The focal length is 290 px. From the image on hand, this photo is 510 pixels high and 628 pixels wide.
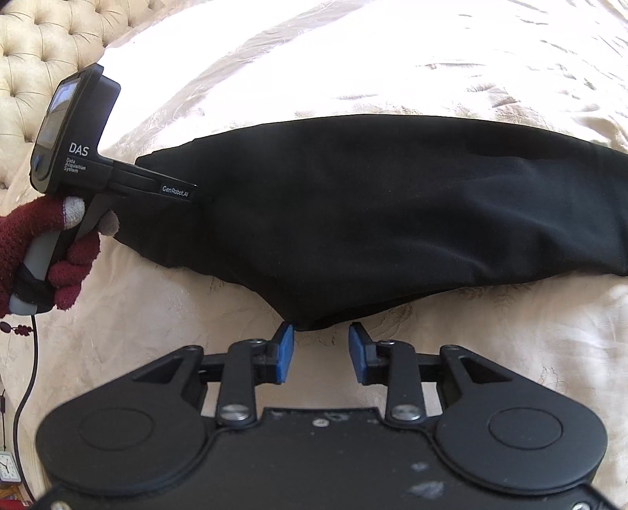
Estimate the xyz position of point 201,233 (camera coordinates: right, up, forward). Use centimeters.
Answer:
(-9.9, 2.0, 22.3)

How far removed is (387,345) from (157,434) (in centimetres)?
7.5

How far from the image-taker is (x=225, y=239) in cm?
21.1

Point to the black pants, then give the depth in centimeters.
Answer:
[393,212], 16.6 centimeters

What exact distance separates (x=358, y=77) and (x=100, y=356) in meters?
0.406

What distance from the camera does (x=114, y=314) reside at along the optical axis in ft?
0.813

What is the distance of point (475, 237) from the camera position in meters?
0.152

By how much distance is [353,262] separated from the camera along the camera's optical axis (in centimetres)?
16.3

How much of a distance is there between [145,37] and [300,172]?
0.818 metres

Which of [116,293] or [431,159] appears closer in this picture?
[431,159]

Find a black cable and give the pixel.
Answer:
[35,356]

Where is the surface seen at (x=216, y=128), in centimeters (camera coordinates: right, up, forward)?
(-12.4, 15.1, 30.2)

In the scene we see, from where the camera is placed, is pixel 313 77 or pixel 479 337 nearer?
pixel 479 337

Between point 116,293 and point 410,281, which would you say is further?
point 116,293

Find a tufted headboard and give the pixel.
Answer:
[31, 51]

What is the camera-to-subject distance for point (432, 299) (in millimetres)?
165

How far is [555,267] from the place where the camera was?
144mm

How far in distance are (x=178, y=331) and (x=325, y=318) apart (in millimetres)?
133

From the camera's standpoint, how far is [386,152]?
20.0 centimetres

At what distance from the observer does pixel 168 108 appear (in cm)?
38.1
